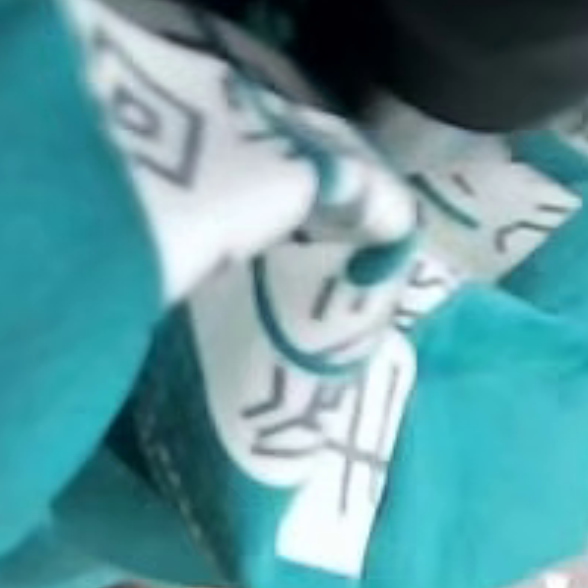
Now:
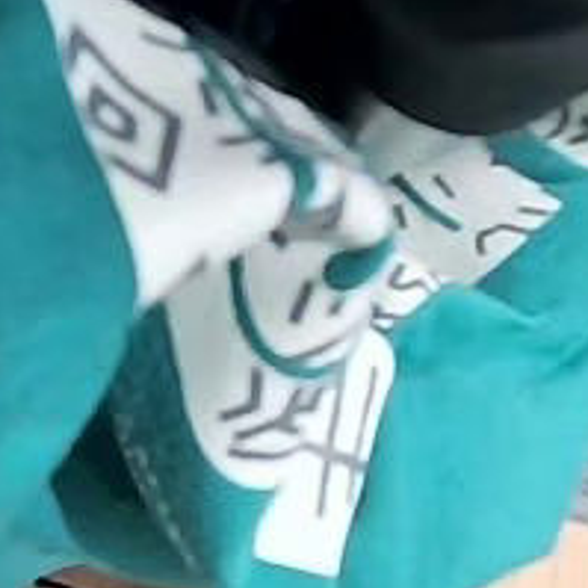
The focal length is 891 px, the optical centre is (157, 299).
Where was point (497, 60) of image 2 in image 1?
on the gripper
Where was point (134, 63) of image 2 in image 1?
moved
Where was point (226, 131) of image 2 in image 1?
moved
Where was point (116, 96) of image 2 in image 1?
moved
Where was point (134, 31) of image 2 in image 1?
moved
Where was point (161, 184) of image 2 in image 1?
moved
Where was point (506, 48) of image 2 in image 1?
on the gripper
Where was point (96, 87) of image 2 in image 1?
moved
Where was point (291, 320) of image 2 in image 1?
moved
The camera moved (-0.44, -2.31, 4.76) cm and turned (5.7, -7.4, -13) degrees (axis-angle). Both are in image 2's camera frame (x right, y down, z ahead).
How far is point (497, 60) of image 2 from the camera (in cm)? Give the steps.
Same point in image 1: it moves with the camera, so can't triangulate
Depth by eye: about 7.3 cm
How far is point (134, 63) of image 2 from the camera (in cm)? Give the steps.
Same point in image 1: it moved, so can't triangulate
Depth by eye: about 6.2 cm
